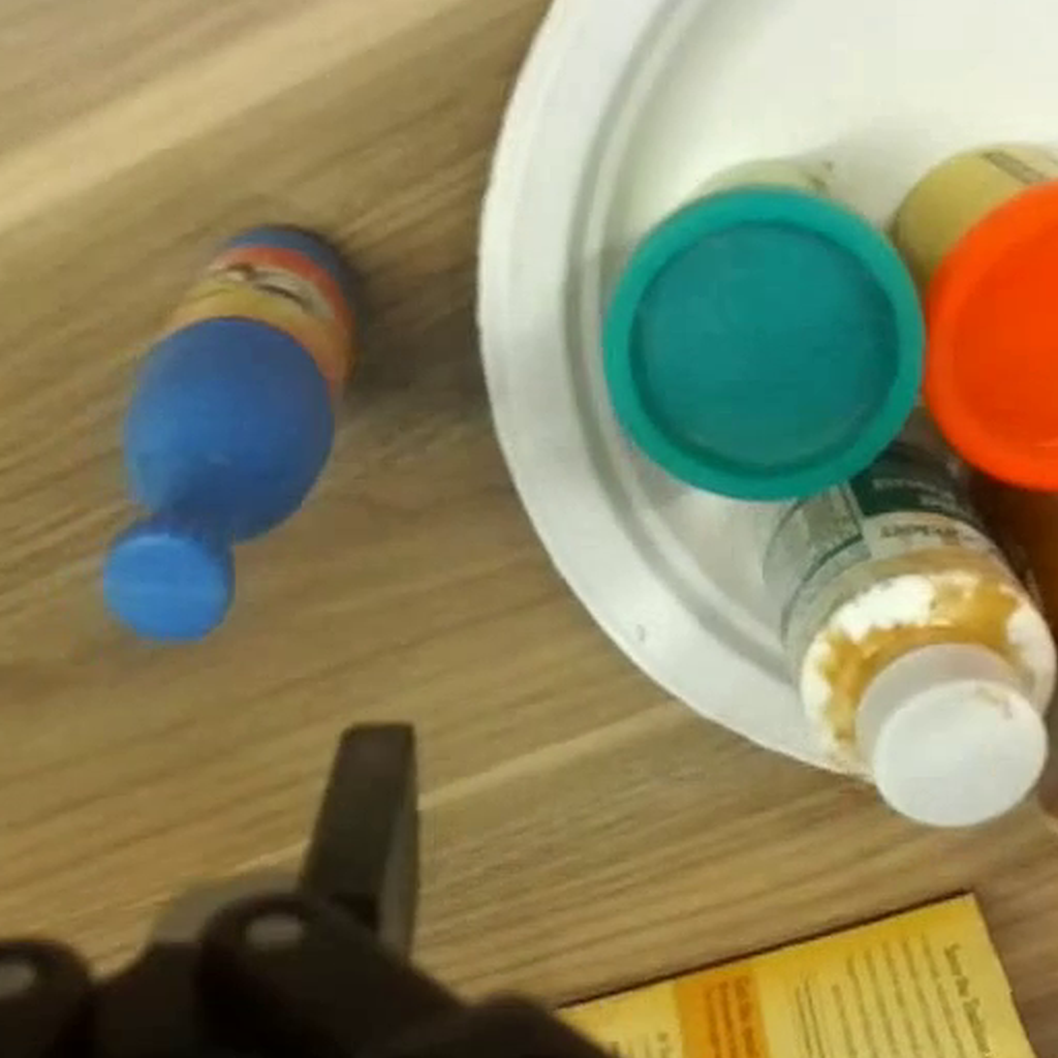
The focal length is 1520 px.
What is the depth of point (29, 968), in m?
0.107
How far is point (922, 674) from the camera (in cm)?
22.9
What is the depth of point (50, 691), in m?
0.340
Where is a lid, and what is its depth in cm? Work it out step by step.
Location: (767, 337)
Edges: (606, 343), (922, 343)
Apparent size = 922 − 606 = 316 px
Actual size ≈ 4.9 cm
Depth = focal length × actual size ÷ apparent size = 1520 × 4.9 ÷ 316 = 23.6 cm
